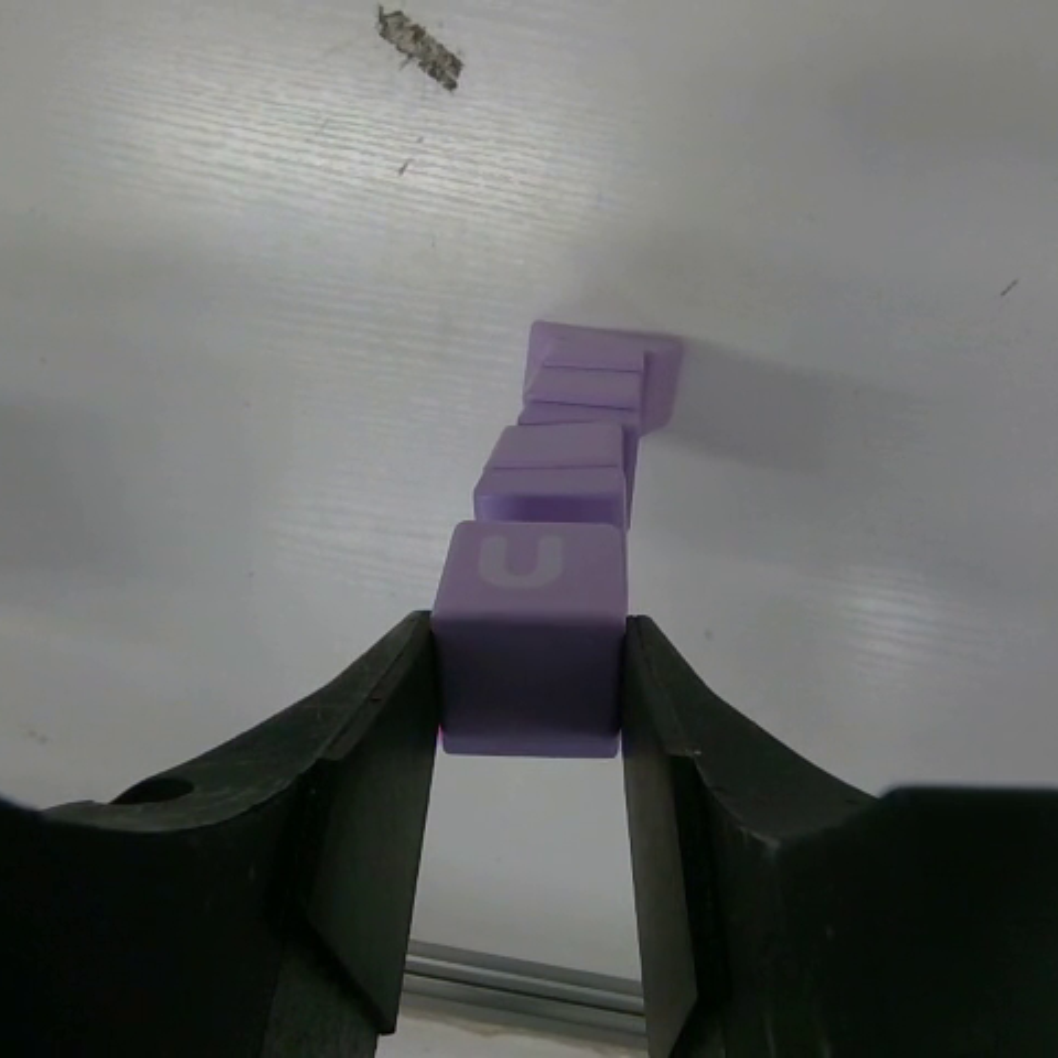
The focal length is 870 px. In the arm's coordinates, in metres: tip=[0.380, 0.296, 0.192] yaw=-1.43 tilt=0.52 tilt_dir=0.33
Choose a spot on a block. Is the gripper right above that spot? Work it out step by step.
Block: pixel (532, 596)
Going straight down, the gripper lands at: (530, 633)
Offset right in the image: about 0.002 m
Offset up in the image: about 0.012 m
Image right, in the arm's axes = (cos(yaw), sin(yaw)) = (cos(-1.43), sin(-1.43)) = (0.140, -0.990)
Image up, in the arm's axes = (-sin(yaw), cos(yaw)) = (0.990, 0.140)
Move = offset right * image right + offset up * image up = 0.002 * (0.140, -0.990) + 0.012 * (0.990, 0.140) = (0.012, 0.000) m
New position = tip + move = (0.380, 0.296) + (0.012, 0.000) = (0.392, 0.296) m
Distance to move = sqrt(0.012^2 + 0.000^2) = 0.012 m
Lined up (within 0.02 m)? 0.012 < 0.02, so yes
